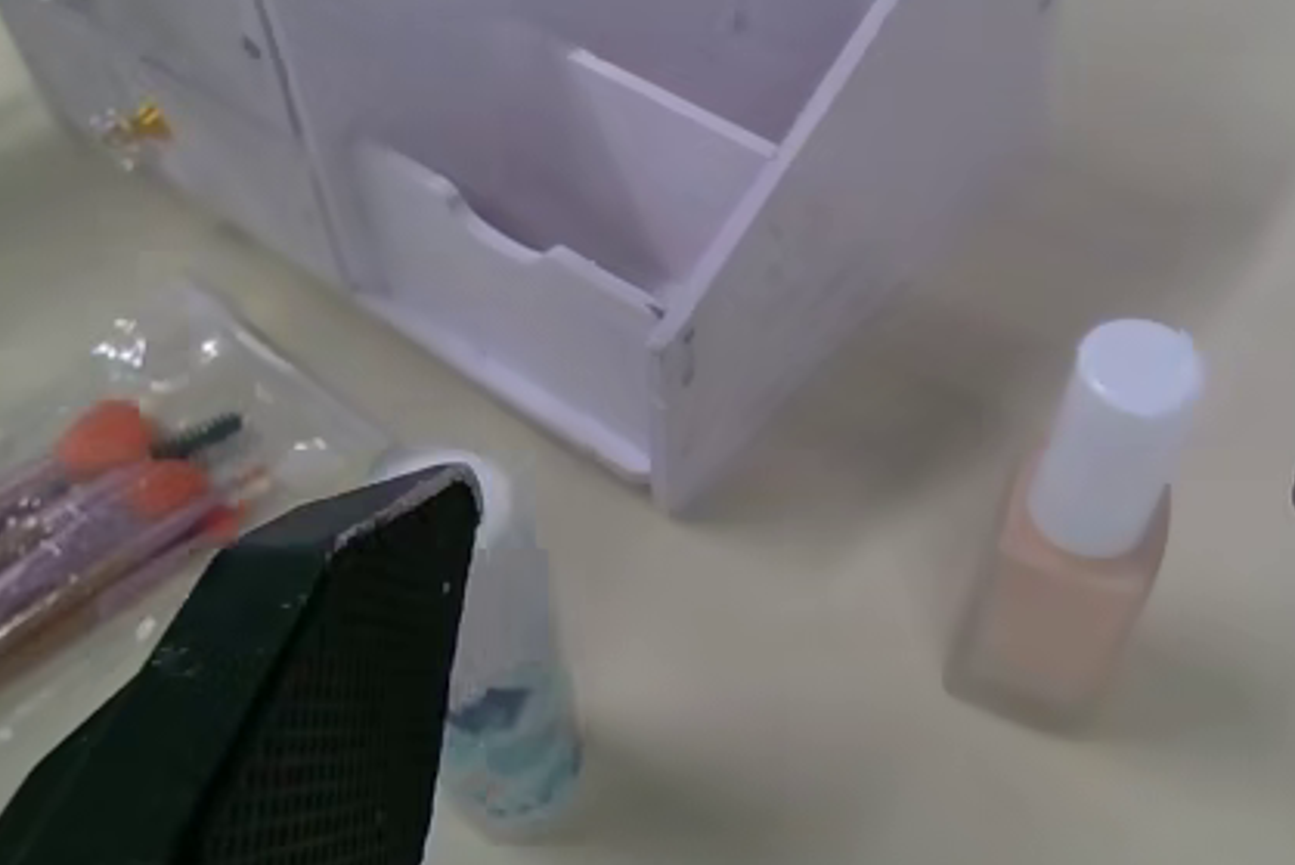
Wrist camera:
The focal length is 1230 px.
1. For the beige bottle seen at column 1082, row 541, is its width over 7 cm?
No
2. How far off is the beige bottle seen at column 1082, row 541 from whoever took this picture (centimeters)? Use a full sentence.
Measured from the camera, the beige bottle seen at column 1082, row 541 is 23.9 cm away.
